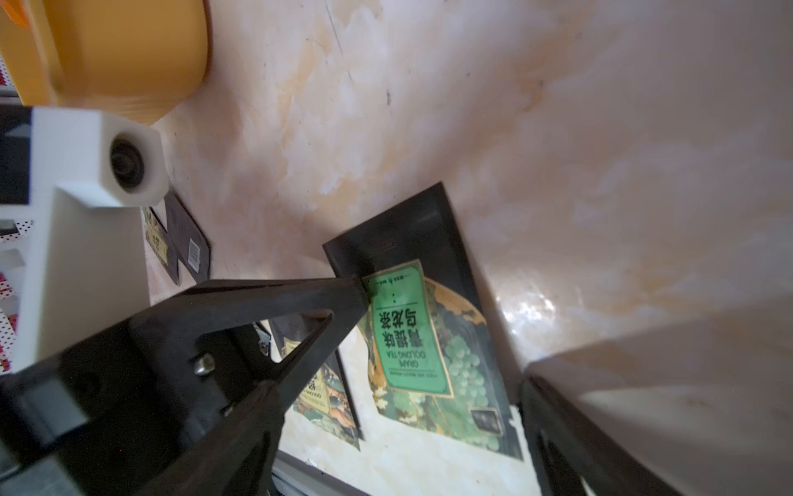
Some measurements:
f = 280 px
The gap between the jaw tips and the green label at (x=412, y=335) is about 3.3 cm.
From the end effector fingertips to the yellow storage box at (x=128, y=52) it is 18.5 cm.
